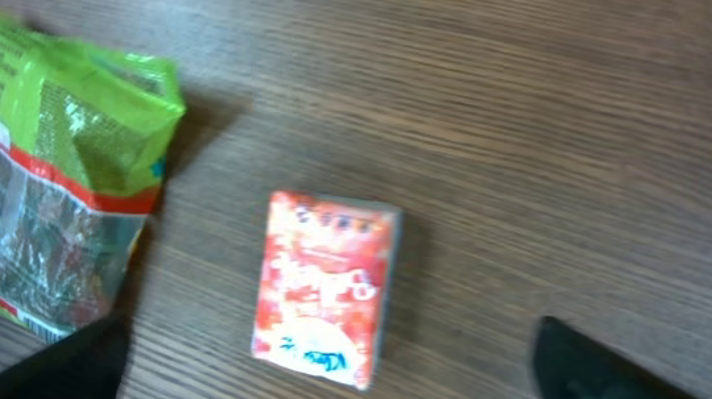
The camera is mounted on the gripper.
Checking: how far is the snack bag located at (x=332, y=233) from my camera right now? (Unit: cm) About 16.7 centimeters.
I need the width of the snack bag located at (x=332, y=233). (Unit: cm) About 5.0 centimeters.
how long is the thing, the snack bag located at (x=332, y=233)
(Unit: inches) About 2.8 inches.
